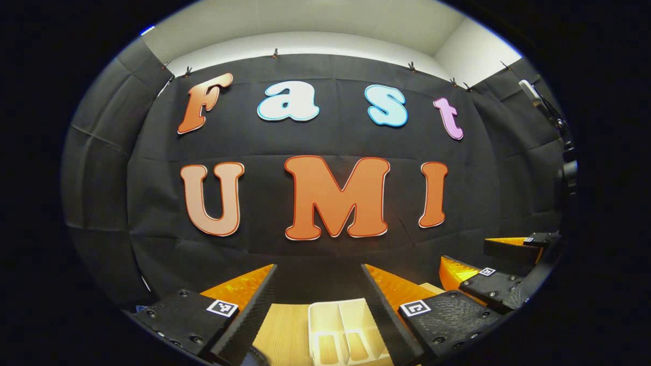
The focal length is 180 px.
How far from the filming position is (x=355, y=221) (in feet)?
1.946

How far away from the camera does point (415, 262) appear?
0.614 metres

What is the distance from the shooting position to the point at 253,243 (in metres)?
0.560

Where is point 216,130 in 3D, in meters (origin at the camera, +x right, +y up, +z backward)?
(-0.423, 0.236, -0.551)

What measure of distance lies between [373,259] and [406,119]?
26.20 inches

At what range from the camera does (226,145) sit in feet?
1.817

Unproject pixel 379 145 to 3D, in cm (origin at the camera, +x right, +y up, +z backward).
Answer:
(20.5, 16.0, -62.0)

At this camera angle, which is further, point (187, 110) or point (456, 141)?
point (456, 141)

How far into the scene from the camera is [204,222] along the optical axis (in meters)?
0.546

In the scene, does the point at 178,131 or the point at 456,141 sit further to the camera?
the point at 456,141

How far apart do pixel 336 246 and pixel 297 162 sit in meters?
0.367

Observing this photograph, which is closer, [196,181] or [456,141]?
[196,181]

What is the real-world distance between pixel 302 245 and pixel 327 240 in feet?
0.301

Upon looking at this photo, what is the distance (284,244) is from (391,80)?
0.938 meters

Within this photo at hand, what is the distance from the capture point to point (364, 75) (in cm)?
64.2

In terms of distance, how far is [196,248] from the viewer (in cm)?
54.3

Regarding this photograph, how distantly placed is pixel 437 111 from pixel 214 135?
101.7cm

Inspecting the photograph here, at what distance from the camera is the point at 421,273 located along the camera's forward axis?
0.618 m

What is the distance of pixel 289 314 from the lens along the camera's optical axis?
0.504 m

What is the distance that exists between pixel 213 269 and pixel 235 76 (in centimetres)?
98.8

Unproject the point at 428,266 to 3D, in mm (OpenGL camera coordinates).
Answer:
(490, -441, -621)
